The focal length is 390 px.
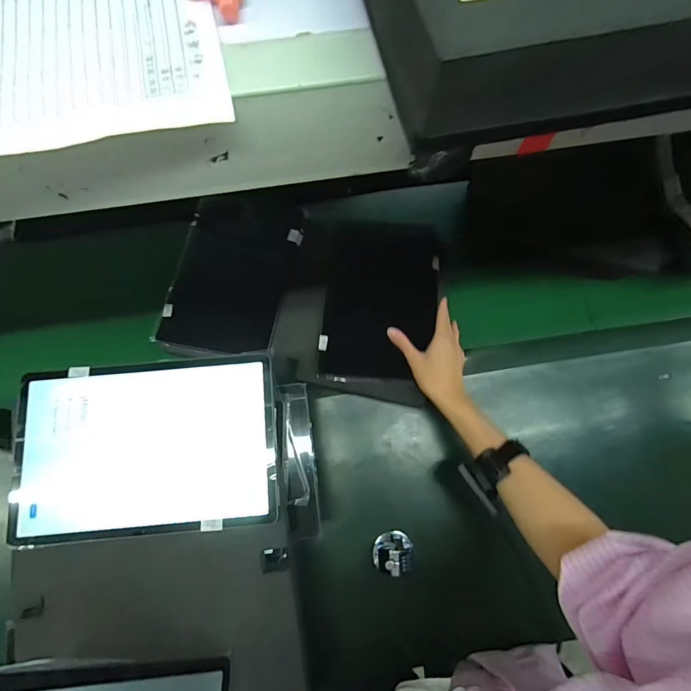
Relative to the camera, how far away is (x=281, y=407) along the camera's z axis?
431mm

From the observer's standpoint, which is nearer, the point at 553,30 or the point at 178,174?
the point at 553,30

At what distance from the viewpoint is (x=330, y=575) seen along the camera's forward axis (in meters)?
0.53

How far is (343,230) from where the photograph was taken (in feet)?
2.03

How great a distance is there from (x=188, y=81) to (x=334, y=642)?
1.914 ft

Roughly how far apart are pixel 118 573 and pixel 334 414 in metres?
0.31

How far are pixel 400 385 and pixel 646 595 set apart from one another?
0.33 meters

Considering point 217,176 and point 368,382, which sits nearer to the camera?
point 217,176

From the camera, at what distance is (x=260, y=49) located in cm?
14.4

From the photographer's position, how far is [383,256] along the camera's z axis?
603 millimetres

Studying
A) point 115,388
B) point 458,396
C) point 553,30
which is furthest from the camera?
point 458,396

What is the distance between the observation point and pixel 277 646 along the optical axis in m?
0.36

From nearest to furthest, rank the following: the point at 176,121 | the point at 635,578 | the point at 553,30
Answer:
the point at 553,30
the point at 176,121
the point at 635,578

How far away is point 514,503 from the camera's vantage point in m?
0.43

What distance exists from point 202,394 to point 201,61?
37.4cm

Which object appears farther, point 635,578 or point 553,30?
point 635,578

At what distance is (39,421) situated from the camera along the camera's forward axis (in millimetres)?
393

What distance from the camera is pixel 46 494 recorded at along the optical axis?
0.38 m

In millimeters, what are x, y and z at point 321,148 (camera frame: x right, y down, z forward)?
(-10, -84, 167)

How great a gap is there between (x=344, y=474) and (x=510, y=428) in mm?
251

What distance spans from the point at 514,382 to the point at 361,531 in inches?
12.06

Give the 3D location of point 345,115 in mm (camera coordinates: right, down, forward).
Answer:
(0, -91, 154)

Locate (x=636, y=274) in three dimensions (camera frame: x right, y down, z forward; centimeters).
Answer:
(43.9, -10.7, 59.0)
